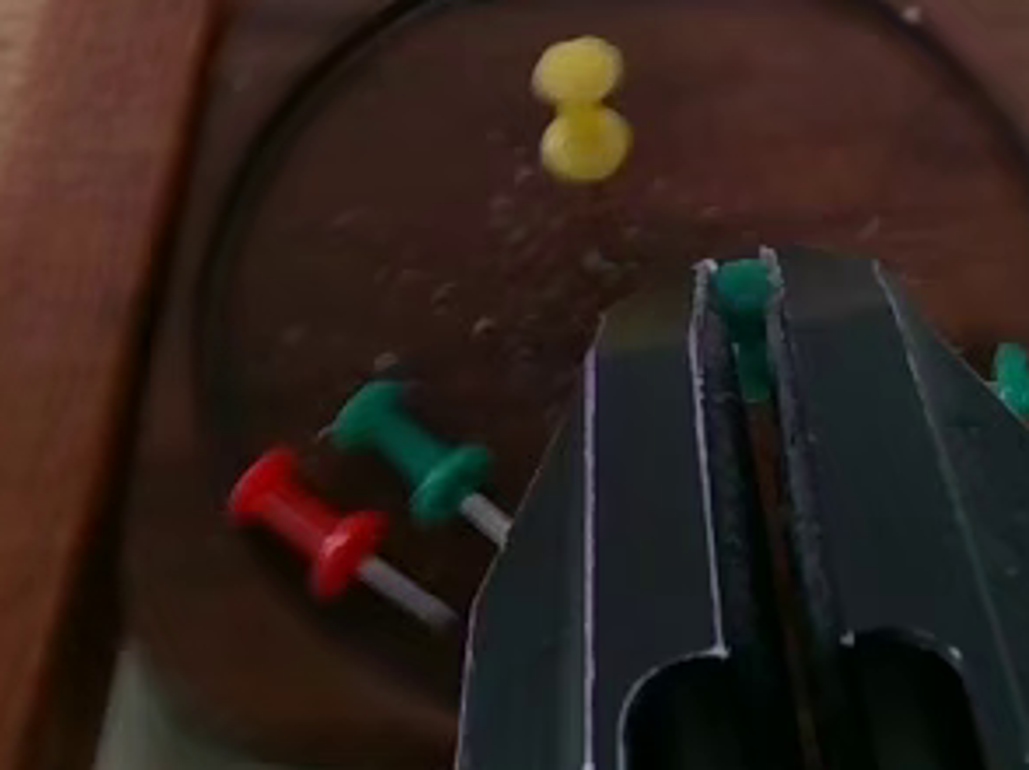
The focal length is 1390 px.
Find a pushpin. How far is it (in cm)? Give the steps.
Pixel: (267, 495)
Opposite edges: (250, 466), (420, 622)
Apparent span = √((420 - 250)² + (622 - 466)²) = 231 px
Physical span ≈ 2.2 cm
Distance = focal length · physical span / apparent span = 1390 · 2.2 / 231 = 13.2 cm
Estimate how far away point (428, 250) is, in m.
0.149
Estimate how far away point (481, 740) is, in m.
0.063
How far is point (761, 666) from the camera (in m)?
0.065
